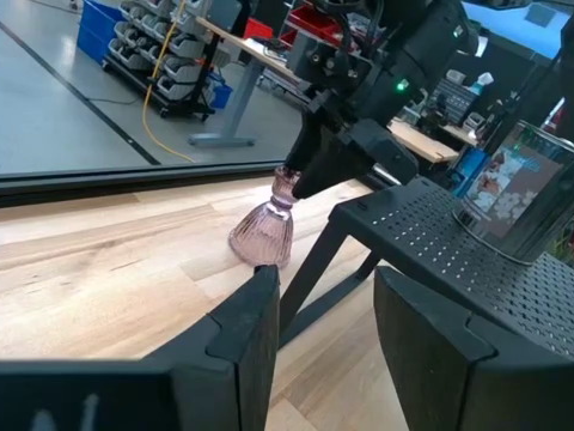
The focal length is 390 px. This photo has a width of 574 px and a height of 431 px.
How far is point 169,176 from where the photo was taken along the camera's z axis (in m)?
0.441

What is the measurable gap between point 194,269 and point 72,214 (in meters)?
0.115

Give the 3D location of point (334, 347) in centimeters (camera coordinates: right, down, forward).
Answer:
(4.1, 11.5, 33.5)

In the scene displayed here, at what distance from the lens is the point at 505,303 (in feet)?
0.717

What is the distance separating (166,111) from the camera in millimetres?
3118

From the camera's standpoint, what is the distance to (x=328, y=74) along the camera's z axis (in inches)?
12.15

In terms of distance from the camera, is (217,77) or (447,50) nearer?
(447,50)

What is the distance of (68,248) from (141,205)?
10.1cm

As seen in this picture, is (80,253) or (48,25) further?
(48,25)

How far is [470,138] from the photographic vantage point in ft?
11.745

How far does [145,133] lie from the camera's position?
266.8 cm

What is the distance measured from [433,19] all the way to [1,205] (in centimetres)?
37.4

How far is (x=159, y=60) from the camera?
2883 millimetres

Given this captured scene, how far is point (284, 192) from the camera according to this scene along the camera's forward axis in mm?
375

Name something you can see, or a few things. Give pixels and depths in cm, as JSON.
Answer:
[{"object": "pink holder", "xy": [268, 224], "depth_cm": 39.0}]

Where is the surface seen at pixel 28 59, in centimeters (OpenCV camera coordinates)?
(-190.7, -114.9, 286.8)

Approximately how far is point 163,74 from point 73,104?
0.714 metres

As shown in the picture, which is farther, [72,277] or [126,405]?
[72,277]
